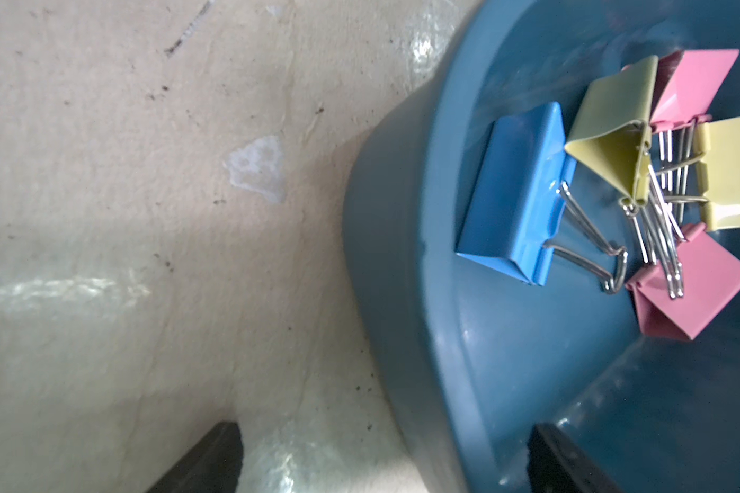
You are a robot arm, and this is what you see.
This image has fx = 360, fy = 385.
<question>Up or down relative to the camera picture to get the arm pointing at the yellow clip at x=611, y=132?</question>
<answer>up</answer>
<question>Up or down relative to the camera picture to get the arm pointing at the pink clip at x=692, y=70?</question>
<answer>up</answer>
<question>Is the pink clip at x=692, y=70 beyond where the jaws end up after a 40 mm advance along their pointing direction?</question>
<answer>yes</answer>
